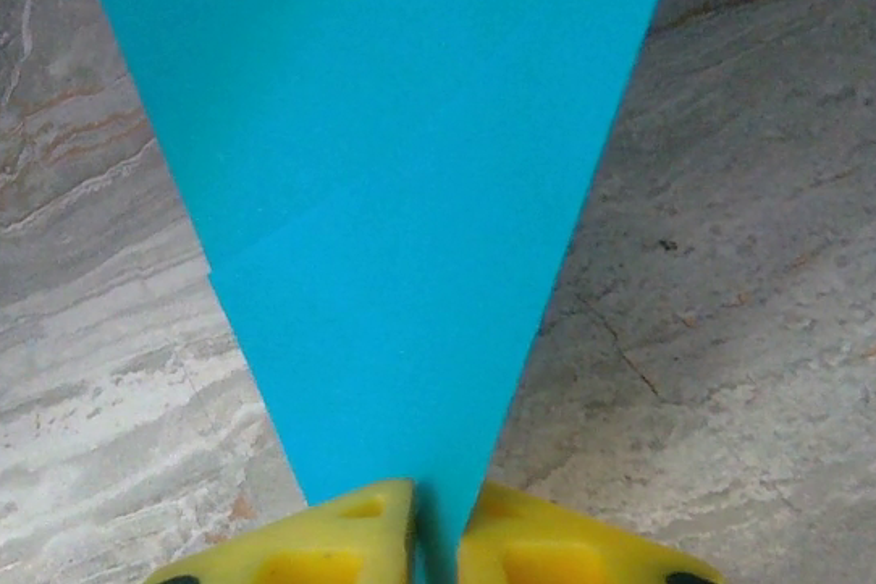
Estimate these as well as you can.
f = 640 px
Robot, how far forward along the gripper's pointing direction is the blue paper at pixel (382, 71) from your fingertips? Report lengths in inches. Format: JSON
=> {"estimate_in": 2}
